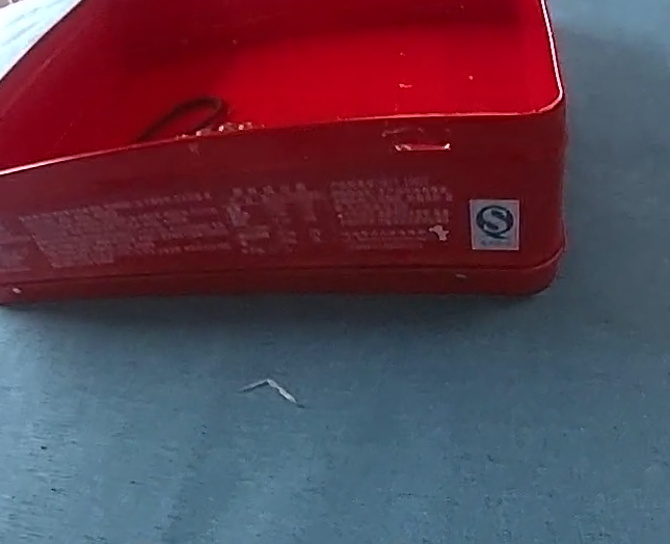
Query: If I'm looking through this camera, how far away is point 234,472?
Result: 17.8 centimetres
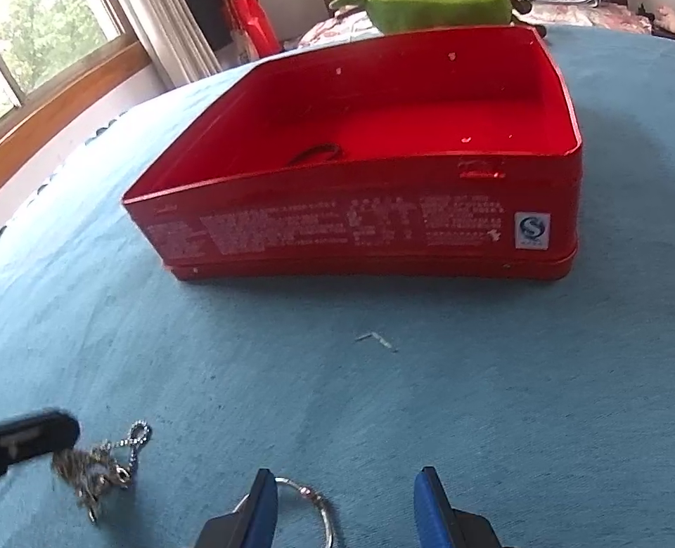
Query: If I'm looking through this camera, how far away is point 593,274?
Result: 18.5 centimetres
